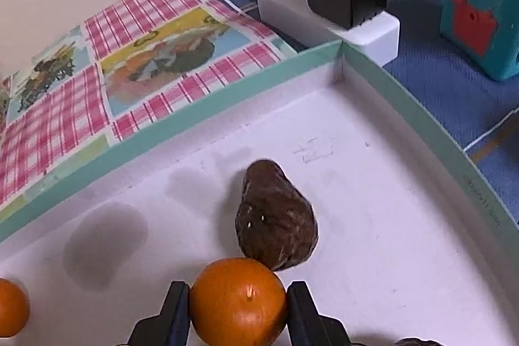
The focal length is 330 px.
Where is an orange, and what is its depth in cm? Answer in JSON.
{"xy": [237, 308], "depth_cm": 10.2}
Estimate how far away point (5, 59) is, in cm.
32.3
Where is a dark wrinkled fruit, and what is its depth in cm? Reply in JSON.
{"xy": [277, 225], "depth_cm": 12.2}
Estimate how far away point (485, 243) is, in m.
0.118
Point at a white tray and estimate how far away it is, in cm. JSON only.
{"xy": [418, 252], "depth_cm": 13.1}
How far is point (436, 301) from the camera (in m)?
0.119
